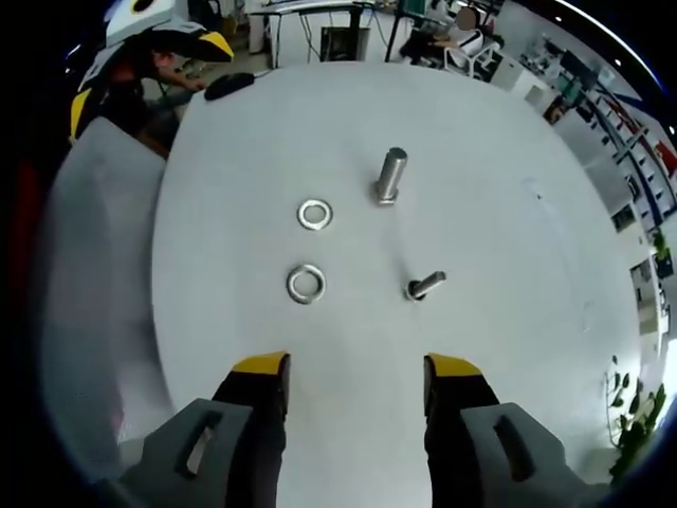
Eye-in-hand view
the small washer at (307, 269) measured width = 34 mm
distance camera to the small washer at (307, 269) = 198 mm
